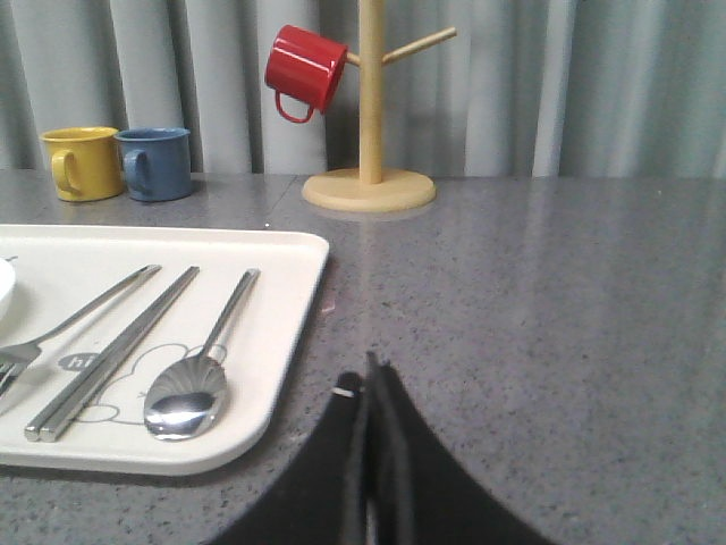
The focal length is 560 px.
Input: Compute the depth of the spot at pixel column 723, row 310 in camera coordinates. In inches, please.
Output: roughly 14.4 in
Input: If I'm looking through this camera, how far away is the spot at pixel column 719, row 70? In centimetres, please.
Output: roughly 63.5 cm
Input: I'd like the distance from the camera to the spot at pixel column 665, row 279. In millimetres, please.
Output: roughly 411 mm
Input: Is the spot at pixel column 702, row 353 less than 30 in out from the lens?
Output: yes
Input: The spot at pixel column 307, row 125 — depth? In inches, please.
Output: roughly 27.4 in
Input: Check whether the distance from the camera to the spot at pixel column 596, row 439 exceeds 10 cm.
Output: yes
